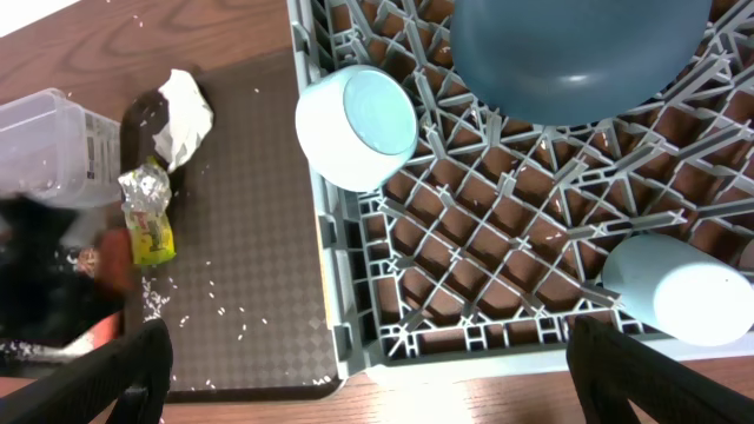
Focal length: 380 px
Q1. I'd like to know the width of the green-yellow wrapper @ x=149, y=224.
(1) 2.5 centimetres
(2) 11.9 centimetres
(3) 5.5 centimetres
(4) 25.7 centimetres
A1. (3) 5.5 centimetres

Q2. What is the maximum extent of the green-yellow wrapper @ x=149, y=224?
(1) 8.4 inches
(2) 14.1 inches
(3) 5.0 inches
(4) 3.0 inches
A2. (3) 5.0 inches

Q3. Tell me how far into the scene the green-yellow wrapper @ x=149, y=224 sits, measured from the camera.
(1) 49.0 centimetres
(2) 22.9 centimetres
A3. (1) 49.0 centimetres

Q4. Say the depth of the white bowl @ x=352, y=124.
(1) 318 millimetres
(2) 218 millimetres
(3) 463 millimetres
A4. (1) 318 millimetres

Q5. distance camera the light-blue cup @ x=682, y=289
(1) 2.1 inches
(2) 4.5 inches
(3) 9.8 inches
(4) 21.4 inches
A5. (3) 9.8 inches

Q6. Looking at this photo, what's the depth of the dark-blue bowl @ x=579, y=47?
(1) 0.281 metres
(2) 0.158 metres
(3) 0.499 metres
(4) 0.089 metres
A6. (1) 0.281 metres

